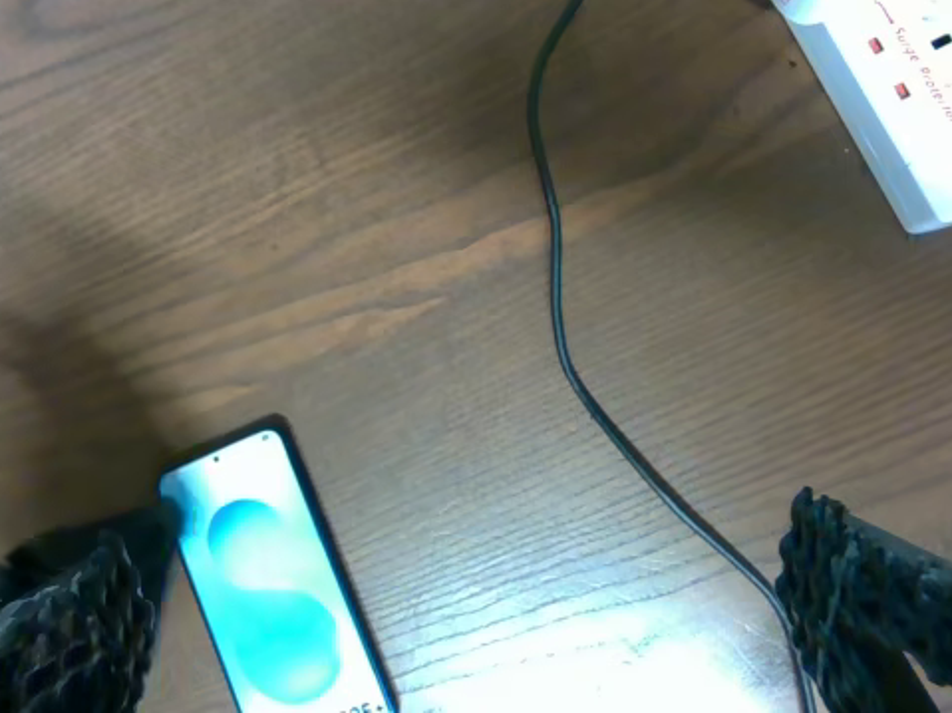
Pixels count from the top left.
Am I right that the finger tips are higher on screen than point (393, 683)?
yes
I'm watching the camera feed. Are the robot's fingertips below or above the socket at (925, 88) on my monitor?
below
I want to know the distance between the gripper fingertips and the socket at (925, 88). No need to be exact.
30 centimetres
